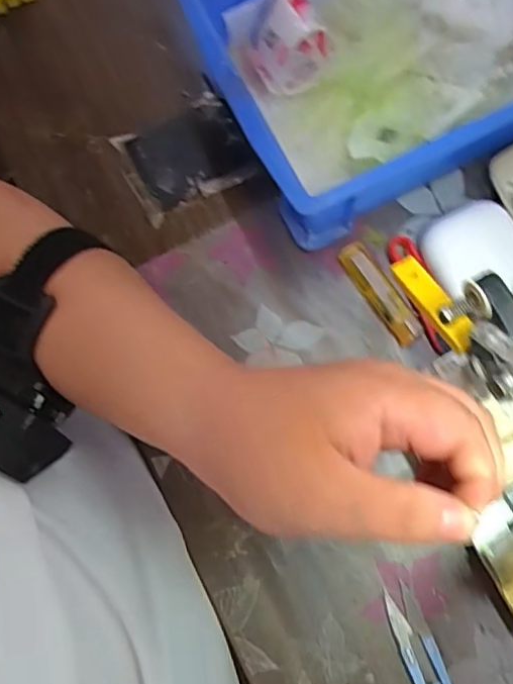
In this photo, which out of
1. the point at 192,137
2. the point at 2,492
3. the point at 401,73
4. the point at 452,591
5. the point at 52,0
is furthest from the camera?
the point at 52,0

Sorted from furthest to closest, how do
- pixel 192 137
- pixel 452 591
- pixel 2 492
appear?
pixel 192 137
pixel 452 591
pixel 2 492

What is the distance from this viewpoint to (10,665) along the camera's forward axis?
0.249m

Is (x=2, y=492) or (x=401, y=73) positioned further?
(x=401, y=73)

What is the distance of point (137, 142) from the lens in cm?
45.6

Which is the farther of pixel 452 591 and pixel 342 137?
pixel 342 137

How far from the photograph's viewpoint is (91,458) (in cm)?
36.2

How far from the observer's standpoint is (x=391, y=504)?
194mm

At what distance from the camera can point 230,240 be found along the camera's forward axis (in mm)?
432

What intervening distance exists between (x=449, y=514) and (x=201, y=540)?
0.218 meters

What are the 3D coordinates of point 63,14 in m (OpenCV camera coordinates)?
(-0.156, -0.269, 0.520)

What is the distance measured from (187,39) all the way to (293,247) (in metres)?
0.191

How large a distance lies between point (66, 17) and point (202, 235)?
0.791 feet

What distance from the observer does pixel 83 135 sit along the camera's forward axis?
45.7 centimetres

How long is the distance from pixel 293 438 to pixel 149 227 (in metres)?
0.272

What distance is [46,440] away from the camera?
287 mm

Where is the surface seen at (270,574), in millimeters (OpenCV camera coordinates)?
(10, 150, 370)

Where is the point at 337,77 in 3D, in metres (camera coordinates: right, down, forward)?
(0.059, -0.183, 0.417)

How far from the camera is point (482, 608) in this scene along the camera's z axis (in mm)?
358

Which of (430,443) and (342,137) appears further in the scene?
(342,137)

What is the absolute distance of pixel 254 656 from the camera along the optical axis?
0.361 metres

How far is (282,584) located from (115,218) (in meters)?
0.281

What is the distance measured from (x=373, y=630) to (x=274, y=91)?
37.0 cm
